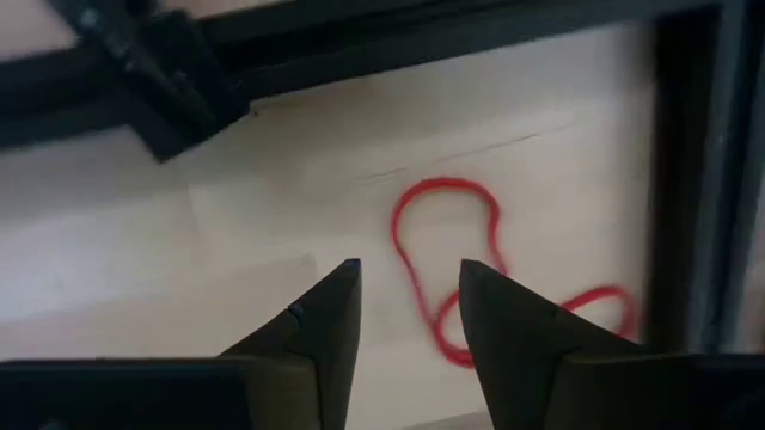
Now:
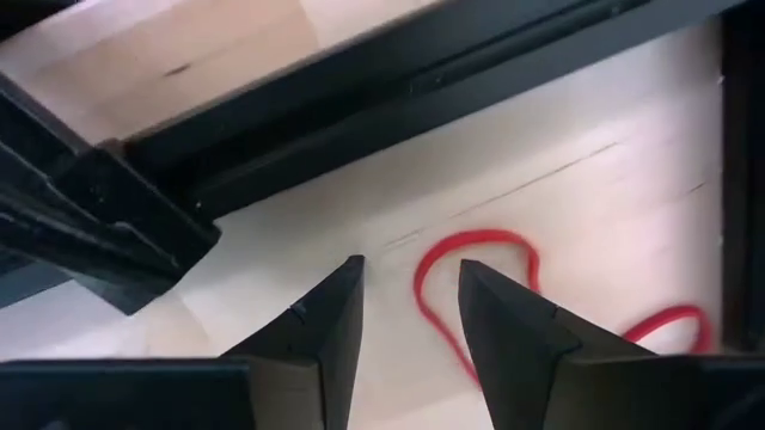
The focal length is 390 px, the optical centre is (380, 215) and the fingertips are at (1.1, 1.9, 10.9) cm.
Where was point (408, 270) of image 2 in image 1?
[387, 205]
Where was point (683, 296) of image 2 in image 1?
[614, 275]
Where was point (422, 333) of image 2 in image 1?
[391, 268]
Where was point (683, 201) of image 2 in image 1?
[621, 188]
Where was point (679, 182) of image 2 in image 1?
[617, 171]
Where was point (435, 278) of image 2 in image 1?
[409, 216]
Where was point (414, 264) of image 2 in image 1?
[393, 201]
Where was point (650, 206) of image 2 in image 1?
[594, 187]
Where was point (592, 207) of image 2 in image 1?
[547, 177]
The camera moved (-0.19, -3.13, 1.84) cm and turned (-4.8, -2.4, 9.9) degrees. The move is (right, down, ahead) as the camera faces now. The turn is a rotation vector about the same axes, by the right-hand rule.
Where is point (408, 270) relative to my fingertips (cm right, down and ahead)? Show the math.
Same point in image 1: (387, 205)
Lens distortion: small
Without the rotation = (387, 205) rotated by (4.8, 2.4, -9.9) degrees = (399, 170)
Disparity in y = 170 - 270 = -100 px
Pixels from centre = 170 - 215 = -45 px
Depth = (focal length · move down - pixels from centre · move ahead) / disparity = (390 · (-3.13) - (-45) · 1.84) / (-100) = (-1220.7 - (-82.8)) / (-100) = -1137.9 / (-100) = 11.4 cm
Right of the camera = (x - centre x) · depth / focal length = (408 - 380) · 11.4 / 390 = 0.8 cm
Down from the camera = (y - centre y) · depth / focal length = (270 - 215) · 11.4 / 390 = 1.6 cm
Offset = (right, down, depth) - fingertips = (0.8, 1.6, 11.4) - (1.1, 1.9, 10.9) = (-0.3, -0.3, 0.5) cm
Is that point where the fingertips would close? maybe
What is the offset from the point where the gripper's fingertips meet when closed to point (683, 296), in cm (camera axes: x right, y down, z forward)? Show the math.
Same point in image 1: (614, 275)
Lens distortion: small
Without the rotation = (614, 275) rotated by (4.8, 2.4, -9.9) degrees = (640, 200)
Disparity in y = 200 - 296 = -96 px
Pixels from centre = 200 - 215 = -15 px
Depth = (focal length · move down - pixels from centre · move ahead) / disparity = (390 · (-3.13) - (-15) · 1.84) / (-96) = (-1220.7 - (-27.6)) / (-96) = -1193.1 / (-96) = 12.4 cm
Right of the camera ≈ 9.8 cm
Down from the camera ≈ 2.6 cm
Offset = (right, down, depth) - fingertips = (9.8, 2.6, 12.4) - (1.1, 1.9, 10.9) = (8.7, 0.7, 1.5) cm
Is that point where the fingertips would close? no
